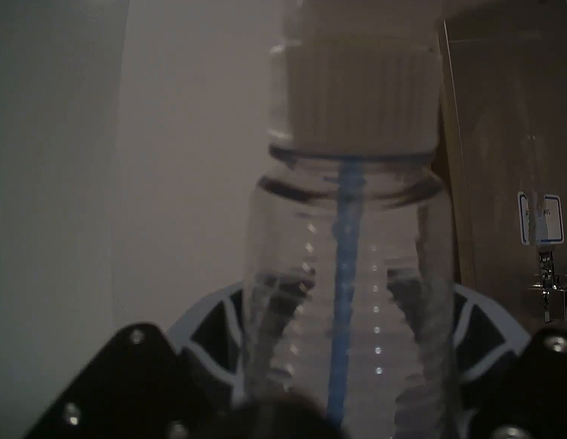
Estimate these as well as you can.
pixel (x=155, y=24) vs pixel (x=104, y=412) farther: Pixel (x=155, y=24)
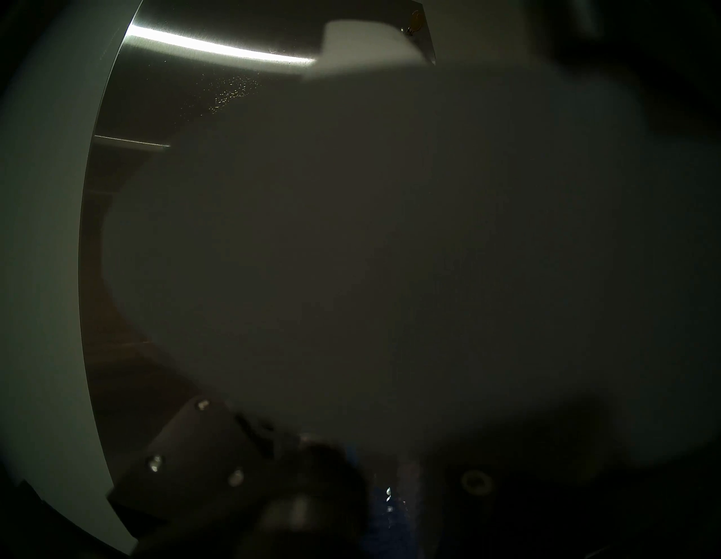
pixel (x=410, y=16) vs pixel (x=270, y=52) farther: Pixel (x=410, y=16)
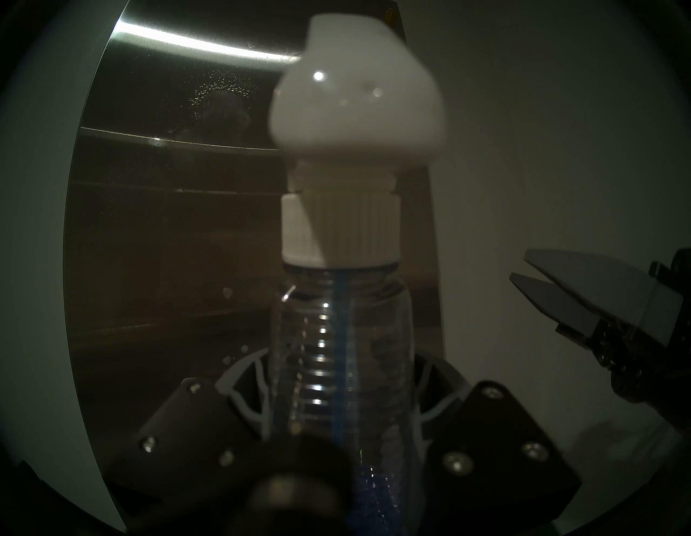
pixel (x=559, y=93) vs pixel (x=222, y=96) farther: Pixel (x=559, y=93)
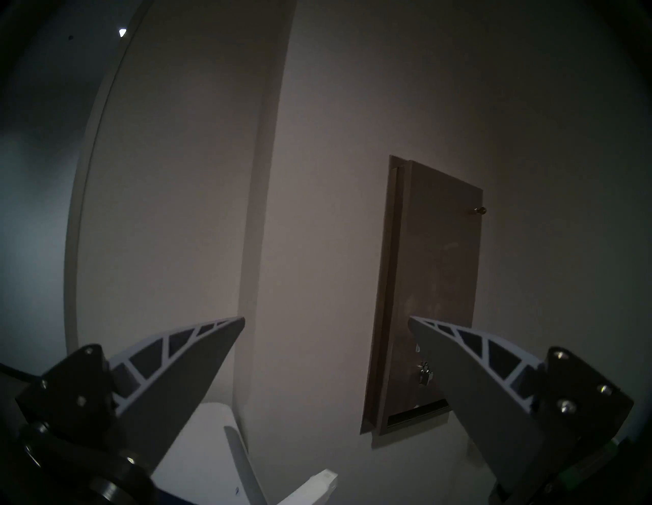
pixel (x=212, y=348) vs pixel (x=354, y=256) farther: Pixel (x=354, y=256)
